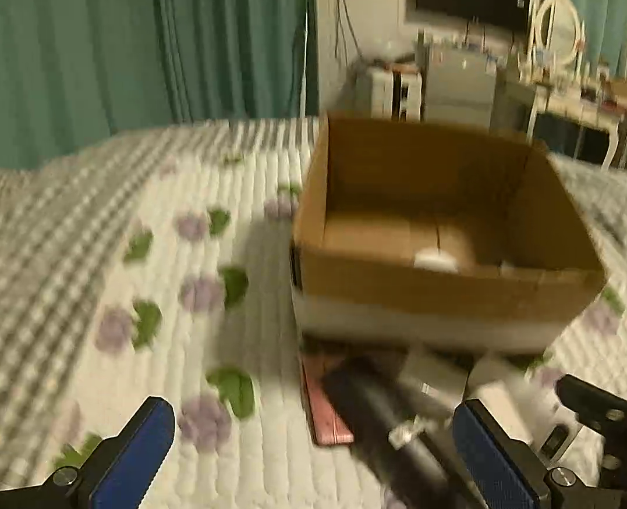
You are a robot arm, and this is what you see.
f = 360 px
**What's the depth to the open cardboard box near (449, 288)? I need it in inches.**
8.0

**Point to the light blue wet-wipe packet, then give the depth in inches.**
not in view

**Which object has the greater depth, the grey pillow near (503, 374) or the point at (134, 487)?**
no grey pillow visible

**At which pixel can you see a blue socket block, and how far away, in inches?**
not in this picture

